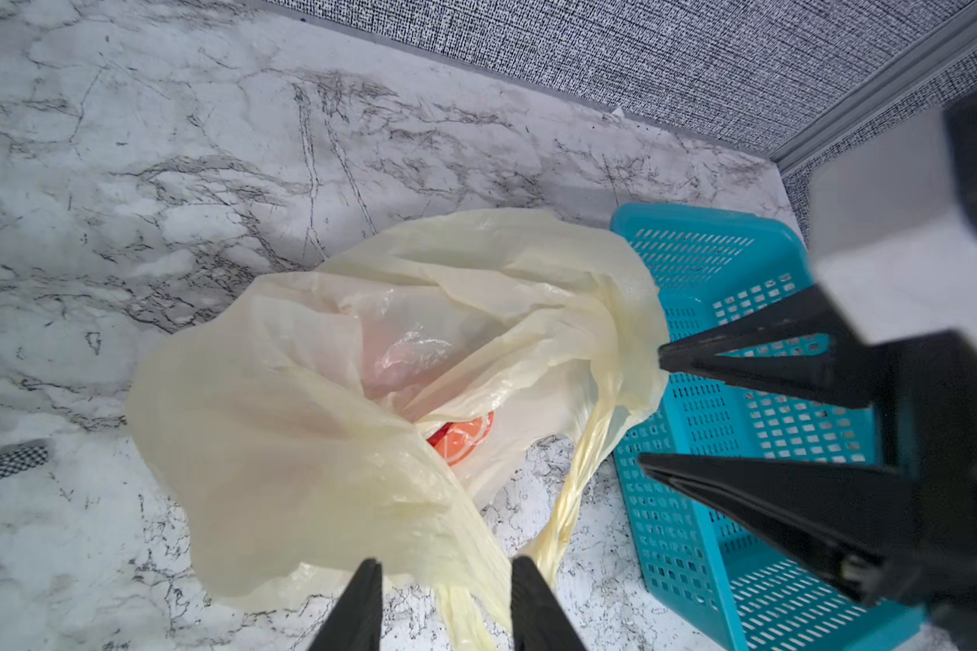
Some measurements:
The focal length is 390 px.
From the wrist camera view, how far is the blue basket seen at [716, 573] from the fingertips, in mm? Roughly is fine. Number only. 256
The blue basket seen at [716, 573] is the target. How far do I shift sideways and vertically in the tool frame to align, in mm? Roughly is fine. 181 to the right / 147 down
